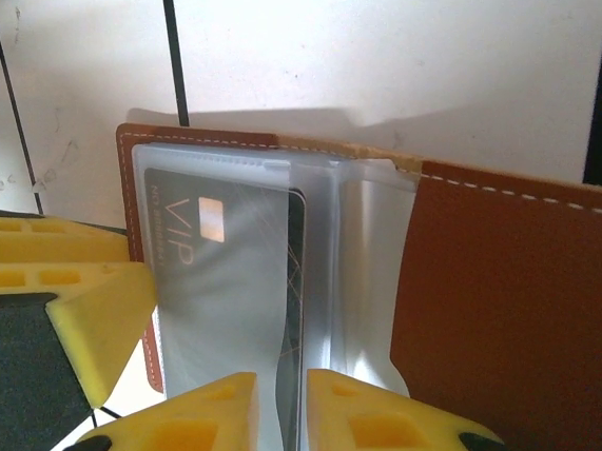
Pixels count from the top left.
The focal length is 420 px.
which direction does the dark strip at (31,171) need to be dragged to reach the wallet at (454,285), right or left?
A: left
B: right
B
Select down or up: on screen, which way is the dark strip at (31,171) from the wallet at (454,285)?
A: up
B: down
A
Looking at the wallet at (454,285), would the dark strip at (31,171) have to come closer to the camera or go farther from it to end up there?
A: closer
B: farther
A
